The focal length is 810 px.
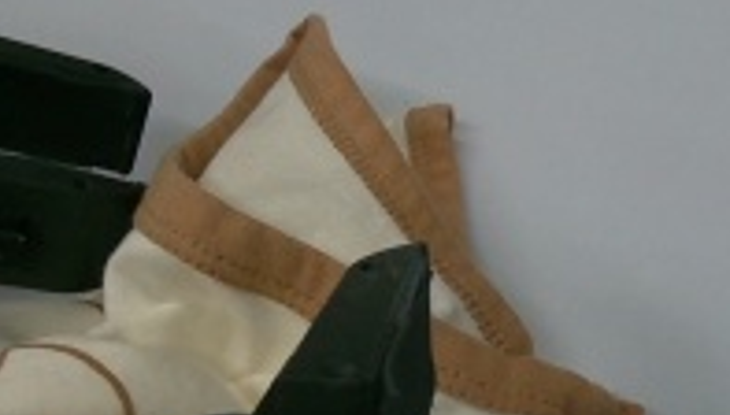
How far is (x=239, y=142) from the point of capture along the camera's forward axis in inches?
7.17

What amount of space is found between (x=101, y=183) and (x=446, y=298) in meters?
0.067

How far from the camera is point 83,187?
16.0 cm

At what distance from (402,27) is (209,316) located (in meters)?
0.132

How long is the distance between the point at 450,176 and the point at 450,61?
0.046 m

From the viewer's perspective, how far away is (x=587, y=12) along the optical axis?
0.232m

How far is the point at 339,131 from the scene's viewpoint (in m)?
0.176

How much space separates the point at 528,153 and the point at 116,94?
96 mm

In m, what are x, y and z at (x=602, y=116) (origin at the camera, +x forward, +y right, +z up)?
(0.206, 0.062, 0.024)

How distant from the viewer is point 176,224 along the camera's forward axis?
14.1 centimetres

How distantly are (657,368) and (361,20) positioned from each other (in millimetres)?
143

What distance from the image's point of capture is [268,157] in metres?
0.176

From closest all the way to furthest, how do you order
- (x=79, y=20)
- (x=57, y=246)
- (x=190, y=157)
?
(x=57, y=246) → (x=190, y=157) → (x=79, y=20)

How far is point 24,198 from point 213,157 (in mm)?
39

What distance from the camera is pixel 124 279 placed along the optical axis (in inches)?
5.54

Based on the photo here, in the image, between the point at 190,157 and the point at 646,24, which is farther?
the point at 646,24

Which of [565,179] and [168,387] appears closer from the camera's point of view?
[168,387]

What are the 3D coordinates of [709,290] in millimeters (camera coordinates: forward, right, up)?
(167, 76, -18)

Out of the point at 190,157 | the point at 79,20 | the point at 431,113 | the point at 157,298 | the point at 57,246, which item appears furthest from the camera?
the point at 79,20

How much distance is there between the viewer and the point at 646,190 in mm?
187

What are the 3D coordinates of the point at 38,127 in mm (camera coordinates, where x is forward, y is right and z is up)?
(196, -69, 17)

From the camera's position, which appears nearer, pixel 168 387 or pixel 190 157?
pixel 168 387

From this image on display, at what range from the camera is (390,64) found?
23.7 centimetres
